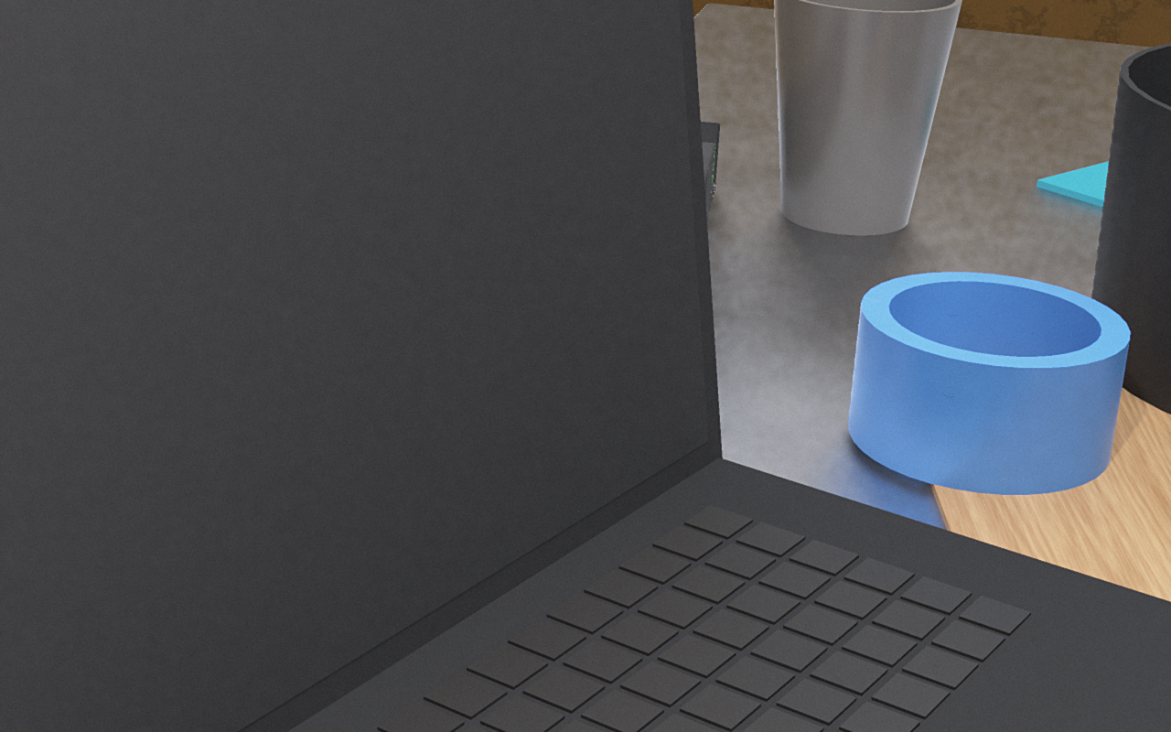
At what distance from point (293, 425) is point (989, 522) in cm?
27.4

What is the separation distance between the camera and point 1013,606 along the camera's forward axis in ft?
1.952

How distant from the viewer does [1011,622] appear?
58.6 cm

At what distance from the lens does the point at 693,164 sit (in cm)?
65.1

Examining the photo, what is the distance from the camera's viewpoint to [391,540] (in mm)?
542

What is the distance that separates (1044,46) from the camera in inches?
53.85

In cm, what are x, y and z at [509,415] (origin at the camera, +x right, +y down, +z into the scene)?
(-2.2, 1.4, 58.1)

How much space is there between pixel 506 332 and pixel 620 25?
0.105 m

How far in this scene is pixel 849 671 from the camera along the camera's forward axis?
0.556 meters

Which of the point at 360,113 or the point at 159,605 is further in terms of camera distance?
the point at 360,113

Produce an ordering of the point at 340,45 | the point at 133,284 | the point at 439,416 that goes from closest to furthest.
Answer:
the point at 133,284 < the point at 340,45 < the point at 439,416

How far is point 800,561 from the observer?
61.5 cm

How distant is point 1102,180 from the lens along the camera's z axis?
1059mm

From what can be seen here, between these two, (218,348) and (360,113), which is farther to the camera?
(360,113)

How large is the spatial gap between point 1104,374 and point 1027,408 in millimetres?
32

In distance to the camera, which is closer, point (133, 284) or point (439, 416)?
point (133, 284)

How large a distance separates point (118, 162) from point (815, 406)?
0.379 m

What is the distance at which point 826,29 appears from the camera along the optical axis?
3.021 feet

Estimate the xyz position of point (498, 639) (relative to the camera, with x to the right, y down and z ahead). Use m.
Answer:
(-0.025, 0.077, 0.564)

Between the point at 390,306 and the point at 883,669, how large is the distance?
0.170 metres

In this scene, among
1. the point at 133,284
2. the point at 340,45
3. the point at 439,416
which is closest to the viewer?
the point at 133,284

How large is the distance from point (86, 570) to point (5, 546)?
0.96 inches

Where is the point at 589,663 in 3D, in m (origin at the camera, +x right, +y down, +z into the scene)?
(0.001, 0.082, 0.552)
